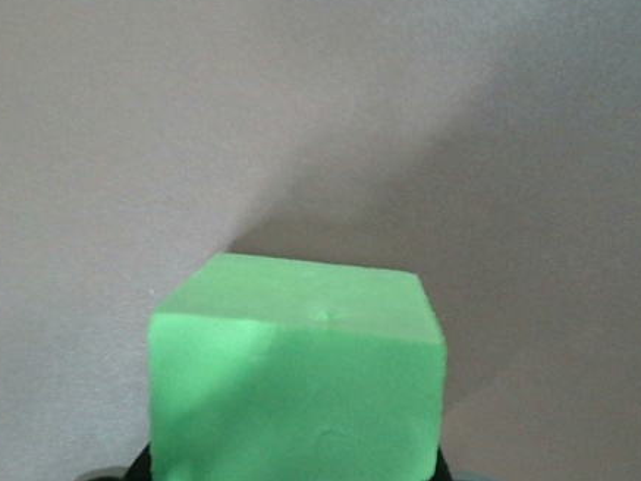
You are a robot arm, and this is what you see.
How far away does the green block seen at (292, 428) sit from the point where this was shot?
roughly 0.116 meters
please estimate depth for the spot at pixel (55, 446)
roughly 0.191 meters
What's the depth to the spot at pixel (261, 134)?
roughly 0.169 meters
Next, the distance between the green block seen at (292, 428) and the spot at pixel (261, 134).
roughly 0.089 meters
What is the depth value of the spot at pixel (629, 258)?
roughly 0.166 meters
Need depth of the spot at pixel (28, 150) from the camera.
roughly 0.176 meters
What is the distance between the camera and the spot at pixel (112, 393)?
roughly 0.186 meters
please estimate depth for the spot at pixel (225, 223)
roughly 0.174 meters
